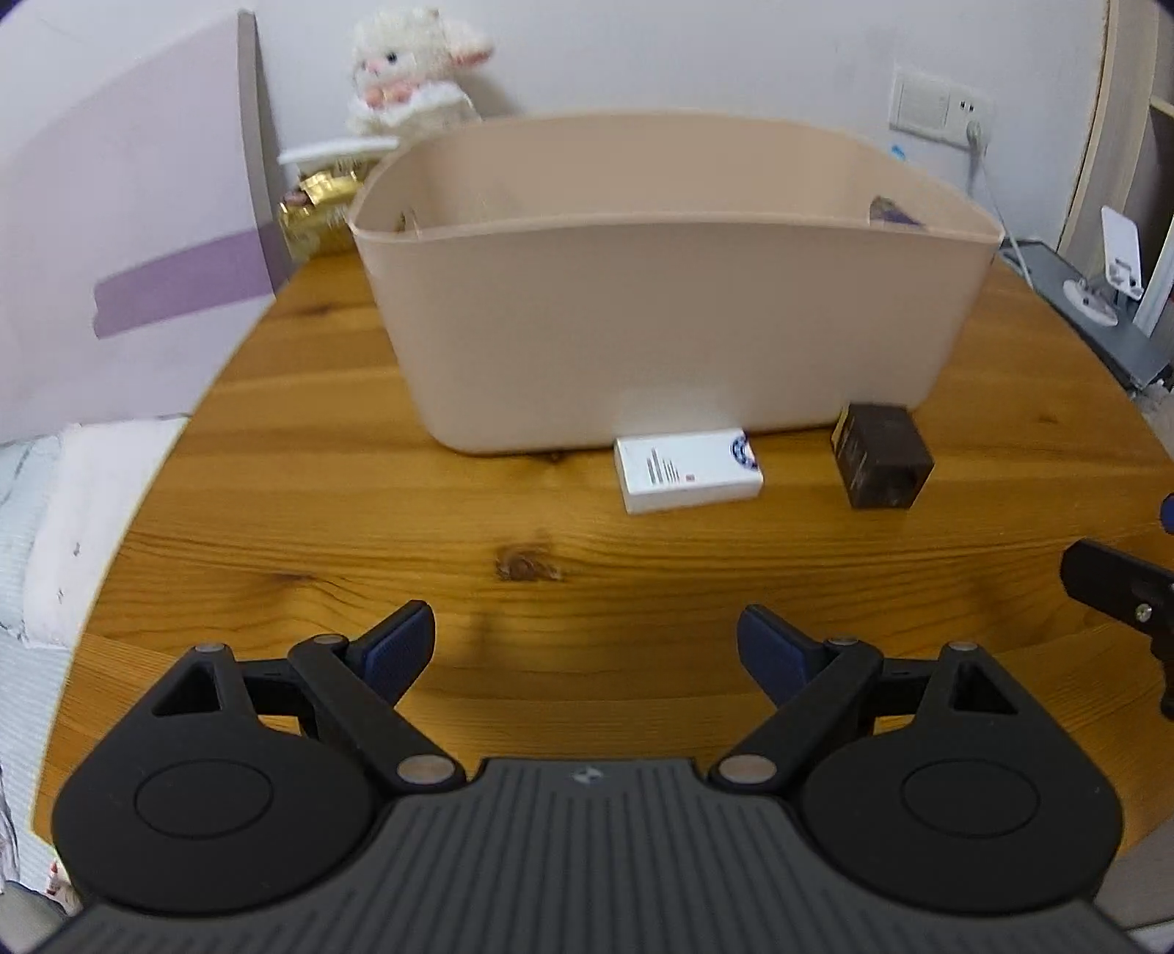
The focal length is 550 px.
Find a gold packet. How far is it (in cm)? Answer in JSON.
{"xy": [320, 202], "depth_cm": 41.1}
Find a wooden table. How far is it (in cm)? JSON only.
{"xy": [308, 469], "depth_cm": 25.7}
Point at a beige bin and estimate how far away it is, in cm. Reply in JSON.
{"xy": [675, 323], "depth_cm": 19.4}
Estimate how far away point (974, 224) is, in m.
0.20
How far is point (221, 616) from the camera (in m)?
0.20
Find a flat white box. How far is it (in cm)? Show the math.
Pixel: (689, 469)
Edges: (618, 478), (755, 458)
Size in the image = √((755 − 618)² + (478 − 458)²) = 138 px
Physical size ≈ 6.1 cm
Depth = focal length × physical size ÷ size in the image = 550 × 6.1 ÷ 138 = 24.3 cm
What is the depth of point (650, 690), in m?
0.18
